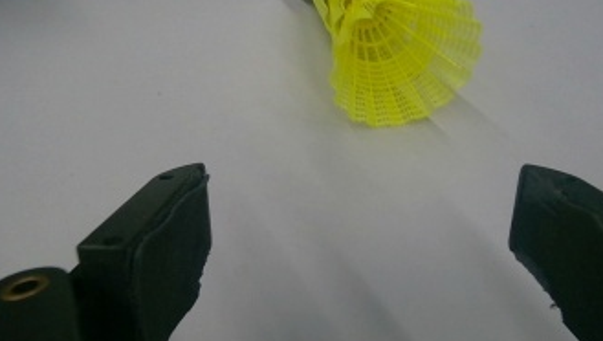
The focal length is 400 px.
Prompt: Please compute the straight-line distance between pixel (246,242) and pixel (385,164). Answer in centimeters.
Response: Straight line: 6.8 centimeters.

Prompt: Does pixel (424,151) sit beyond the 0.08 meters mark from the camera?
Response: yes

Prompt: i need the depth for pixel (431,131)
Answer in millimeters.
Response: 183 millimeters or so.

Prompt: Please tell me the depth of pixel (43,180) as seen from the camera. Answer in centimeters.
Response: Its depth is about 15.7 centimeters.

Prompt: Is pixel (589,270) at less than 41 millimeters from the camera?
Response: no

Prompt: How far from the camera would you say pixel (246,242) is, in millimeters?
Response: 145 millimeters, roughly.

